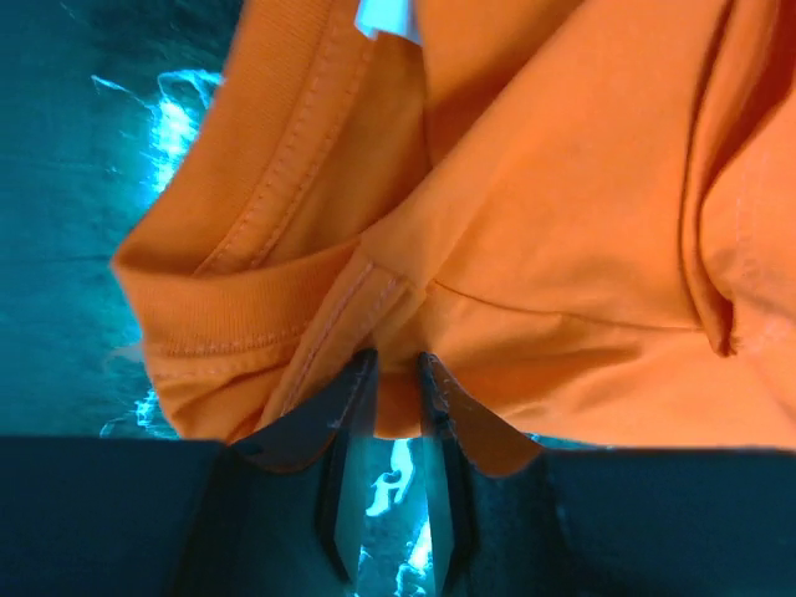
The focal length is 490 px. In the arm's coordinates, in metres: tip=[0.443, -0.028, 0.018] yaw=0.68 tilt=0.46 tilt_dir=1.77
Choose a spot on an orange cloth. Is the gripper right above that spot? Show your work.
Orange cloth: at (542, 198)
Going straight down, the gripper lands at: (393, 365)
Gap right in the picture ≈ 0.039 m
Gap up in the picture ≈ 0.052 m
Picture right, in the arm's axes = (cos(yaw), sin(yaw)) = (cos(0.68), sin(0.68)) = (0.778, 0.629)
Picture up, in the arm's axes = (-sin(yaw), cos(yaw)) = (-0.629, 0.778)
Move = gap right × picture right + gap up × picture up = 0.039 × (0.778, 0.629) + 0.052 × (-0.629, 0.778) = (-0.002, 0.065) m
Goal = tip + move = (0.443, -0.028) + (-0.002, 0.065) = (0.441, 0.037) m
Length of the move = √((-0.002)² + 0.065²) = 0.065 m
Lined up (within 0.02 m)? 0.065 ≥ 0.02, so no
